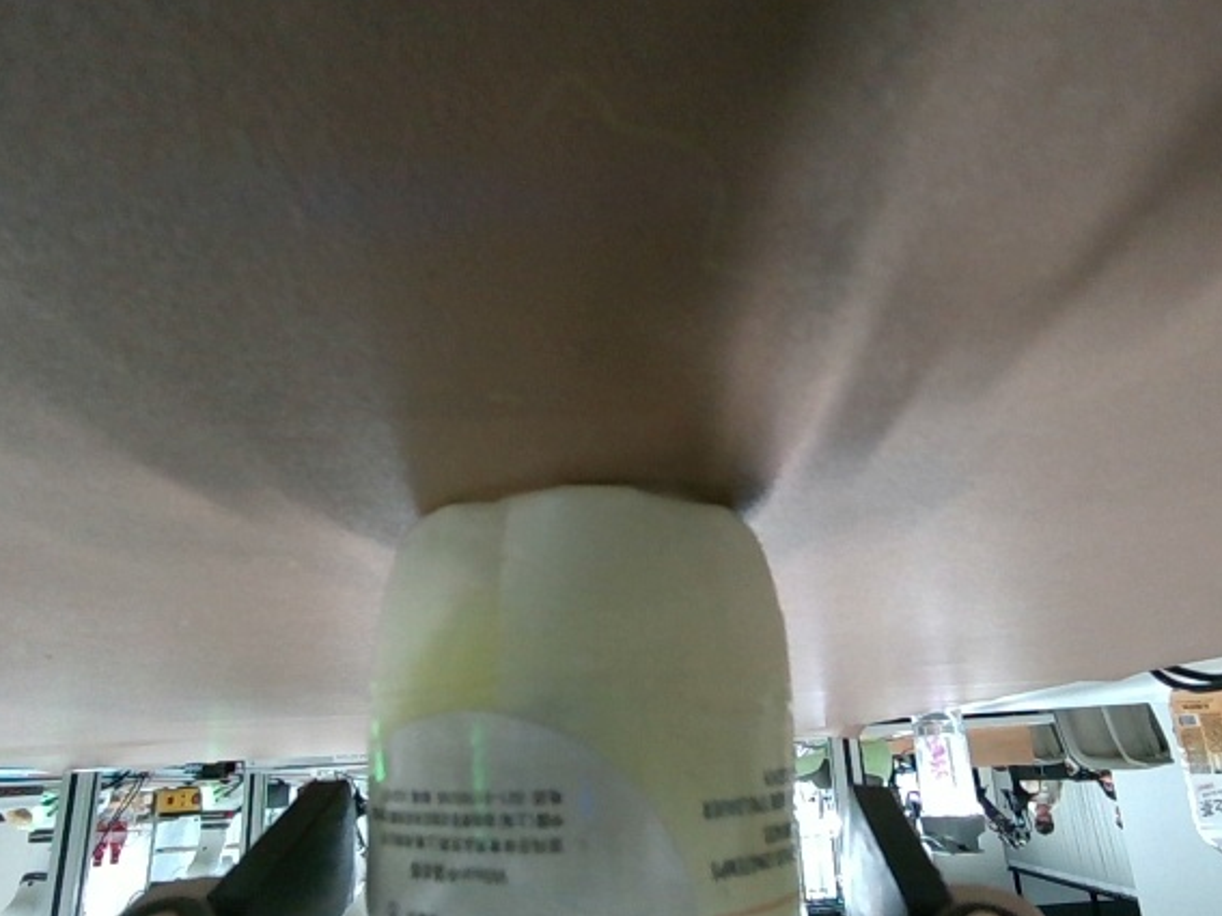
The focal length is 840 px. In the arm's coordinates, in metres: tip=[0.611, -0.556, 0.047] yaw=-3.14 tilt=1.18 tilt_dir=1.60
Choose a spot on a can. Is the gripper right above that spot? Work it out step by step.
Can: pixel (585, 679)
Spot straight below the gripper: (587, 562)
Offset right in the picture ≈ 0.004 m
Offset up in the picture ≈ 0.064 m (as if seen from straight overhead; perspective puts the point's pixel below the landing spot)
Picture right, in the arm's axes = (cos(yaw), sin(yaw)) = (cos(-3.14), sin(-3.14)) = (-1.000, -0.002)
Picture up, in the arm's axes = (-sin(yaw), cos(yaw)) = (0.002, -1.000)
Move = offset right · picture right + offset up · picture up = 0.004 · (-1.000, -0.002) + 0.064 · (0.002, -1.000) = (-0.004, -0.064) m
New position = tip + move = (0.611, -0.556) + (-0.004, -0.064) = (0.607, -0.620) m
Length of the move = √((-0.004)² + (-0.064)²) = 0.064 m
Lined up (within 0.02 m)? 0.064 ≥ 0.02, so no
